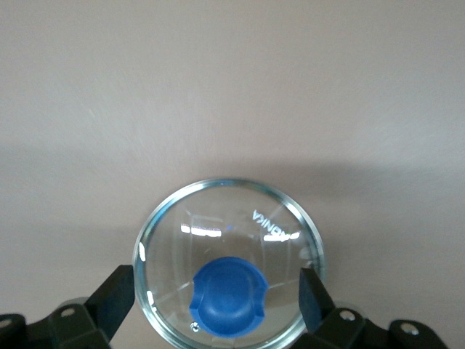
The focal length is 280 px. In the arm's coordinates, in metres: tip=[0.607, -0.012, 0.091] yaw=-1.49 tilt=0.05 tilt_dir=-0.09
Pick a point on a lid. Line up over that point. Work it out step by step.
Lid: pixel (221, 251)
Where the gripper would land: (219, 268)
Gap right in the image ≈ -0.001 m
Gap up in the image ≈ -0.008 m (as if seen from straight overhead; perspective puts the point's pixel above the landing spot)
Image right, in the arm's axes = (cos(yaw), sin(yaw)) = (cos(-1.49), sin(-1.49)) = (0.081, -0.997)
Image up, in the arm's axes = (-sin(yaw), cos(yaw)) = (0.997, 0.081)
Move = gap right * image right + gap up * image up = -0.001 * (0.081, -0.997) + (-0.008) * (0.997, 0.081) = (-0.008, 0.000) m
Goal = tip + move = (0.607, -0.012) + (-0.008, 0.000) = (0.599, -0.012) m
Length of the move = sqrt((-0.008)^2 + 0.000^2) = 0.008 m
Lined up already (within 0.02 m)? 0.008 < 0.02, so yes
